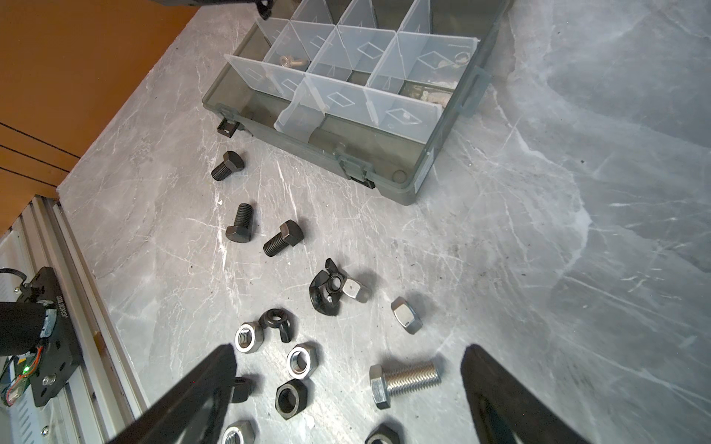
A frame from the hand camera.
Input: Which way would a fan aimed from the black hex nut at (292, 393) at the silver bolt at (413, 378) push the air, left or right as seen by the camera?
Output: right
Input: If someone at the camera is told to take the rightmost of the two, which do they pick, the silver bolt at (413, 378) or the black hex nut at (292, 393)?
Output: the silver bolt
